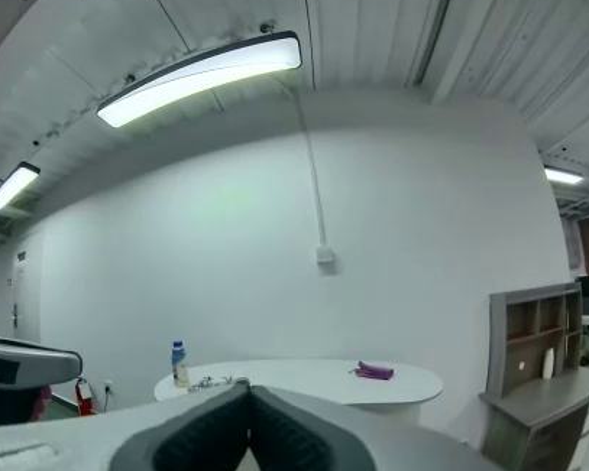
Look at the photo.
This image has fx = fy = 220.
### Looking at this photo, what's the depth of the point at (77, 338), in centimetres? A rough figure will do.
It's roughly 134 cm from the lens.

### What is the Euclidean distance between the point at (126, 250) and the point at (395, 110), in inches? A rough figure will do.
approx 97 in

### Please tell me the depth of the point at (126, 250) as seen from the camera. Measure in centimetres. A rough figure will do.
152 cm or so.

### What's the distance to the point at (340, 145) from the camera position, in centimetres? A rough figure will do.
Somewhere near 157 cm.

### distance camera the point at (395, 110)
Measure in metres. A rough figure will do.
About 1.63 m.

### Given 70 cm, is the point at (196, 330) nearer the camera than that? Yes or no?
no

